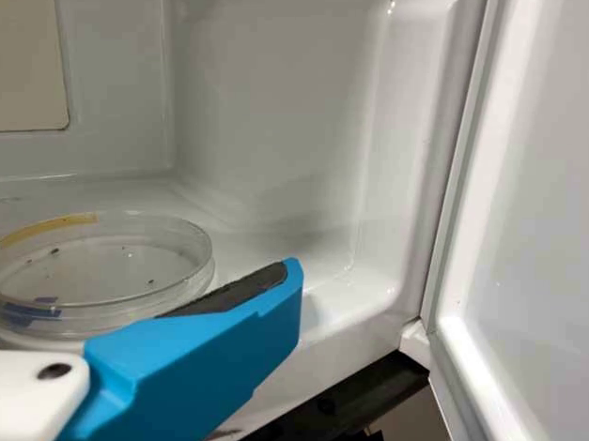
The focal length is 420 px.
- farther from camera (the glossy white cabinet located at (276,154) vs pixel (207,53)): Pixel (207,53)
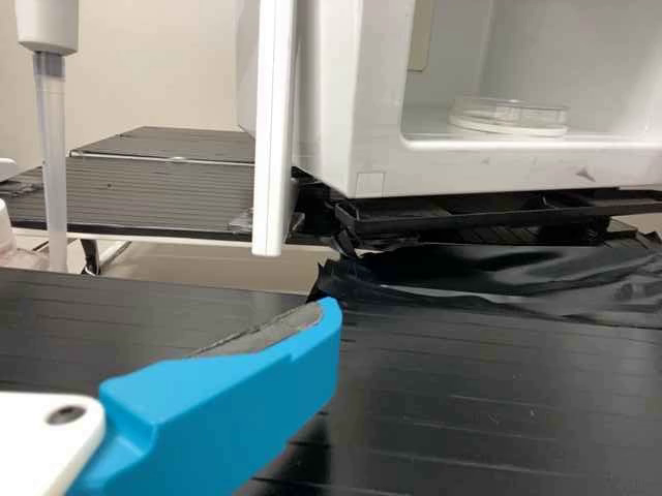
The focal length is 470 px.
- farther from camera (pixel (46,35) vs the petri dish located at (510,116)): The petri dish located at (510,116)
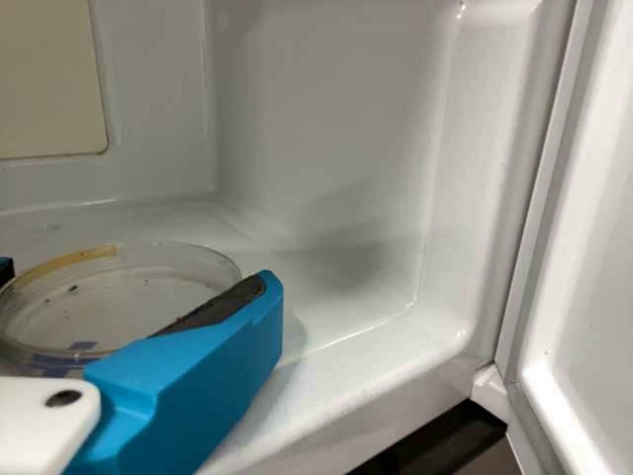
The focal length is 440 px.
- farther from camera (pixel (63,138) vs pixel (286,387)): Pixel (63,138)
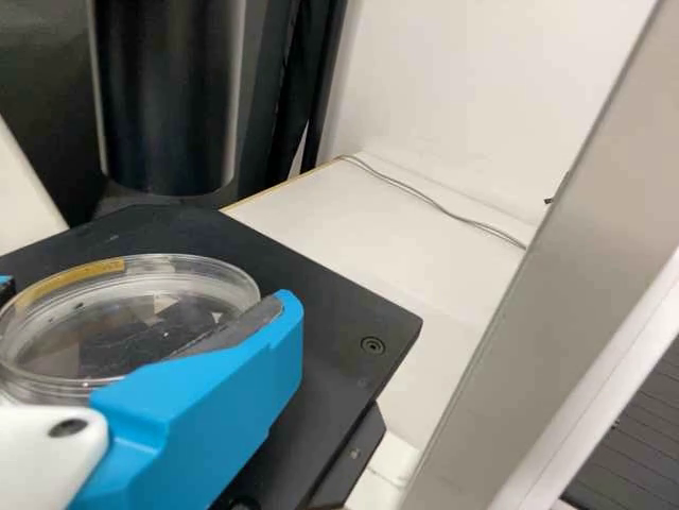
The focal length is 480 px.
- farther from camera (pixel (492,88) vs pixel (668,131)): Pixel (492,88)
